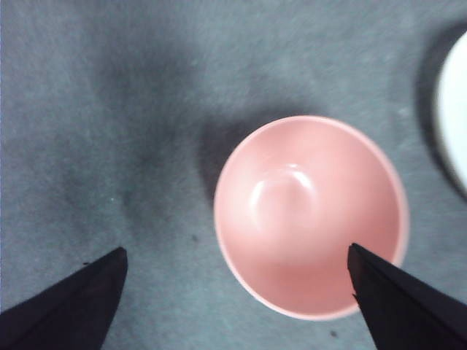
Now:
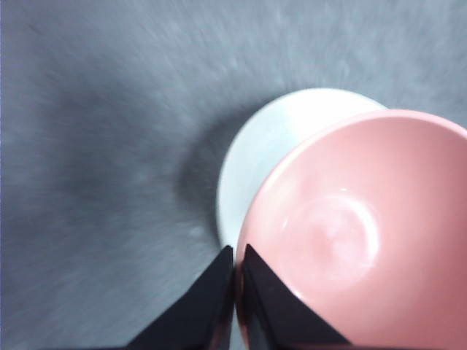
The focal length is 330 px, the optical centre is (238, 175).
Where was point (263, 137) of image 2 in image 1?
out of view
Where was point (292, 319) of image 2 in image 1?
on the gripper
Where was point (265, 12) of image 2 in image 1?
out of view
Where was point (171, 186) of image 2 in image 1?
[392, 70]
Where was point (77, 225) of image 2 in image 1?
[321, 81]
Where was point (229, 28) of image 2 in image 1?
out of view
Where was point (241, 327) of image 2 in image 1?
on the gripper
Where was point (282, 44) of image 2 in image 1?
out of view
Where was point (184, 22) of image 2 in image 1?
out of view
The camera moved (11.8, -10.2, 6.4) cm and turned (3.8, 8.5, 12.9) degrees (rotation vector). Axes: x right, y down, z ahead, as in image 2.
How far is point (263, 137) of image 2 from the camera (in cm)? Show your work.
Match in image 1: out of view, so can't triangulate
Estimated depth ≈ 26.1 cm
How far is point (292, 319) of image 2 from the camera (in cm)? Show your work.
Match in image 1: it moves with the camera, so can't triangulate
Estimated depth ≈ 7.5 cm
